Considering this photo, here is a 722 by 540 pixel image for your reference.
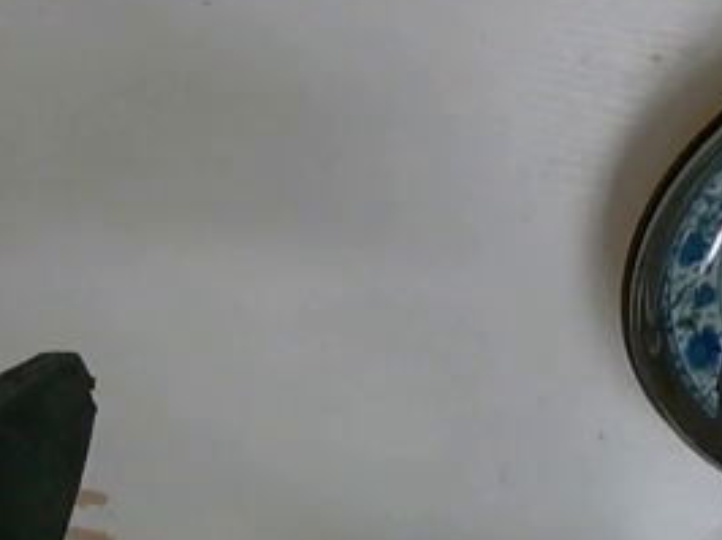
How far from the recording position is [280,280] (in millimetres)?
302

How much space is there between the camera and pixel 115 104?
0.906ft

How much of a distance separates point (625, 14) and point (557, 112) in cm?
3.0

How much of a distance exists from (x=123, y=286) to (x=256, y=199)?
0.051m

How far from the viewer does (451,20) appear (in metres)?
0.254

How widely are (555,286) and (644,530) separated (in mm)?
103

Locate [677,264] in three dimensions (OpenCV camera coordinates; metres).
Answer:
(0.082, -0.001, 0.270)

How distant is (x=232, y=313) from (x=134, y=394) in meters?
0.046

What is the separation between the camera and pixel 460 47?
25.8cm

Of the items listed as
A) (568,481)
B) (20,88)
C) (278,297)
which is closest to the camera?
(20,88)

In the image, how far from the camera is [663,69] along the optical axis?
0.255 metres

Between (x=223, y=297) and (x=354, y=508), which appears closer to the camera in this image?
(x=223, y=297)

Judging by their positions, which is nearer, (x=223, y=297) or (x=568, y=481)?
(x=223, y=297)

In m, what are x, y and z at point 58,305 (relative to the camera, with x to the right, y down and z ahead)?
(-0.087, 0.010, 0.315)

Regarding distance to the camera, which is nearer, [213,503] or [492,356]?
[492,356]

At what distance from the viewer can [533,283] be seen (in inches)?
11.57

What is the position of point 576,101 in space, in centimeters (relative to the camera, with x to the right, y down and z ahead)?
(5.4, -4.2, 26.2)

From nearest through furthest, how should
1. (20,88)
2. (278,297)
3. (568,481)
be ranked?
(20,88)
(278,297)
(568,481)

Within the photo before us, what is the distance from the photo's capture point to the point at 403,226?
0.288 m

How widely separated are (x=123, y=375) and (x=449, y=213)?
0.377 ft

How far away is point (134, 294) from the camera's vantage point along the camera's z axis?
0.310 m

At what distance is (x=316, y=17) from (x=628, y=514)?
19.0 cm

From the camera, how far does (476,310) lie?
30.1 cm
